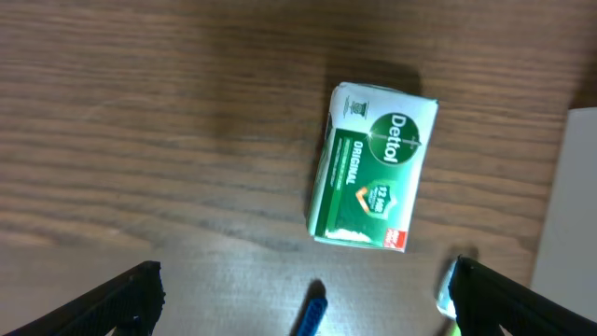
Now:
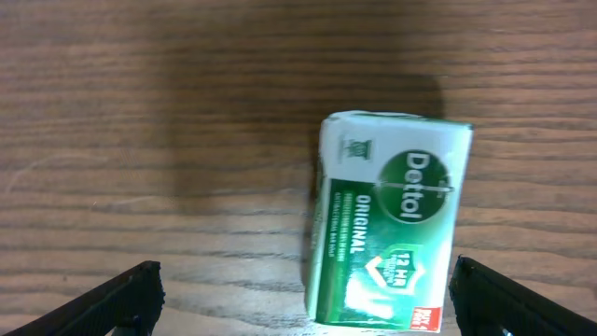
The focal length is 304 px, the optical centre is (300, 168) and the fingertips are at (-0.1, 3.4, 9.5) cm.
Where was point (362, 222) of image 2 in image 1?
[355, 161]
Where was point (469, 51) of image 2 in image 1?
[443, 52]
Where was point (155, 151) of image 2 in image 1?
[203, 102]
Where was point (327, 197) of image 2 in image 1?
[333, 142]
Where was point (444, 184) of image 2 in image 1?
[415, 139]
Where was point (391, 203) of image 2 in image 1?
[377, 149]
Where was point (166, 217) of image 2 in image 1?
[205, 154]
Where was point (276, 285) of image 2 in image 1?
[284, 215]
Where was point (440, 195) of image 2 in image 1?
[412, 147]
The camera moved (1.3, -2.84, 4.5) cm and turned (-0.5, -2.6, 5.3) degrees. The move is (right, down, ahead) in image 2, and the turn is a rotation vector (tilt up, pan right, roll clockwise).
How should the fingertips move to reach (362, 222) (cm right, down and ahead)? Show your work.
Same point in image 1: (355, 161)
Lens distortion: small
Without the rotation = (355, 161) rotated by (0.5, 2.6, -5.3) degrees = (368, 153)
Shift in y = 153 − 222 = -69 px
Pixels from centre = 153 − 168 = -15 px
Depth = (focal length × move down − pixels from centre × move ahead) ÷ shift = (304 × (-2.84) − (-15) × 4.5) ÷ (-69) = (-863.36 − (-67.5)) ÷ (-69) = -795.86 ÷ (-69) = 11.5 cm
Right of the camera = (x − centre x) × depth ÷ focal length = (362 − 300) × 11.5 ÷ 304 = 2.3 cm
Down from the camera = (y − centre y) × depth ÷ focal length = (222 − 168) × 11.5 ÷ 304 = 2.0 cm
Offset = (right, down, depth) − fingertips = (2.3, 2.0, 11.5) − (-0.1, 3.4, 9.5) = (2.4, -1.4, 2.0) cm
Would the fingertips close on that exact spot? no
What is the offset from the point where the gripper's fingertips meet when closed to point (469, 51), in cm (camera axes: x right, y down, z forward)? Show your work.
Same point in image 1: (443, 52)
Lens distortion: small
Without the rotation = (443, 52) rotated by (0.5, 2.6, -5.3) degrees = (449, 33)
Shift in x = 449 − 469 = -20 px
Pixels from centre = 449 − 300 = 149 px
Depth = (focal length × move right − pixels from centre × move ahead) ÷ shift = (304 × 1.3 − 149 × 4.5) ÷ (-20) = (395.2 − 670.5) ÷ (-20) = -275.3 ÷ (-20) = 13.8 cm
Right of the camera = (x − centre x) × depth ÷ focal length = (469 − 300) × 13.8 ÷ 304 = 7.7 cm
Down from the camera = (y − centre y) × depth ÷ focal length = (51 − 168) × 13.8 ÷ 304 = -5.3 cm
Offset = (right, down, depth) − fingertips = (7.7, -5.3, 13.8) − (-0.1, 3.4, 9.5) = (7.8, -8.7, 4.3) cm
Would the fingertips close on that exact spot? no
